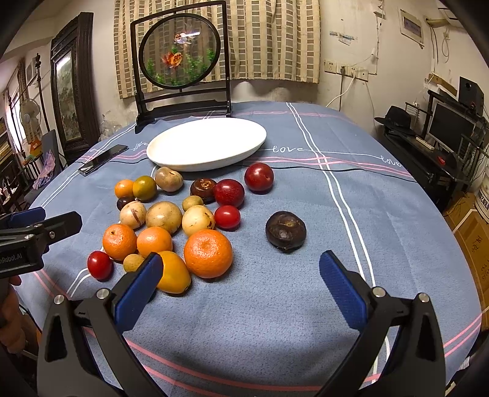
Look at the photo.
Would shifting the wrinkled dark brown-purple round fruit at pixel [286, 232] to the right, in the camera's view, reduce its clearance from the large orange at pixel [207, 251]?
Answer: no
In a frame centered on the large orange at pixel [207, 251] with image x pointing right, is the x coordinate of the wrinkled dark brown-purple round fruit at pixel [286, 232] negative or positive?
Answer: positive
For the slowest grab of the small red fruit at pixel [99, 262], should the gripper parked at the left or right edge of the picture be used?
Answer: right
